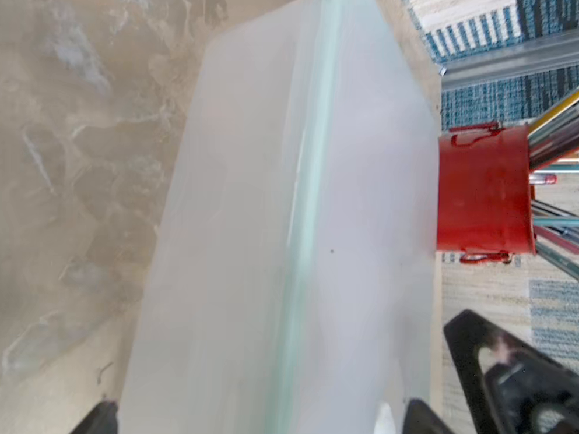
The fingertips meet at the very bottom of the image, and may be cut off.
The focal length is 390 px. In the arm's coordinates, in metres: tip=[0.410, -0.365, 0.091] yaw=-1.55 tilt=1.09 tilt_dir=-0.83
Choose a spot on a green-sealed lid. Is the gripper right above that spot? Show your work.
Green-sealed lid: pixel (319, 158)
Going straight down, the gripper lands at: (263, 416)
Gap right in the picture ≈ 0.019 m
Gap up in the picture ≈ 0.063 m
Picture right, in the arm's axes = (cos(yaw), sin(yaw)) = (cos(-1.55), sin(-1.55)) = (0.021, -1.000)
Picture up, in the arm's axes = (-sin(yaw), cos(yaw)) = (1.000, 0.021)
Move = gap right × picture right + gap up × picture up = 0.019 × (0.021, -1.000) + 0.063 × (1.000, 0.021) = (0.063, -0.018) m
Goal = tip + move = (0.410, -0.365) + (0.063, -0.018) = (0.473, -0.383) m
Distance to move = √(0.063² + (-0.018)²) = 0.066 m
Lined up (within 0.02 m)? 0.066 ≥ 0.02, so no
